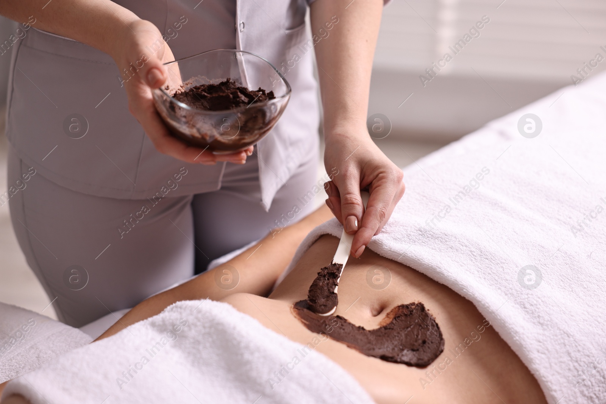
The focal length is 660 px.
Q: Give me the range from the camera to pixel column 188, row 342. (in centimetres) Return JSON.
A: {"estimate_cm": 58.3}
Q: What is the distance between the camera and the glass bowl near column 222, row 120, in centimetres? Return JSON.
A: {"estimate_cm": 59.7}
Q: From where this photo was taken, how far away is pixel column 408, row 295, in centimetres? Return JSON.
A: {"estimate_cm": 67.5}
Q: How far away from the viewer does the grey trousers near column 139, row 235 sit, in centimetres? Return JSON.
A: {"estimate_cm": 81.7}
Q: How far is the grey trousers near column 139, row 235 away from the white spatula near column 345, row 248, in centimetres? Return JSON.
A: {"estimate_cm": 27.1}
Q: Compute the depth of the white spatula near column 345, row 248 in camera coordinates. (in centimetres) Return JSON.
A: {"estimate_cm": 70.7}
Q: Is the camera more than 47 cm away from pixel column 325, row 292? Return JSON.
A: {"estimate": true}
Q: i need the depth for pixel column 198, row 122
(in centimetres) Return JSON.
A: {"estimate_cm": 60.1}
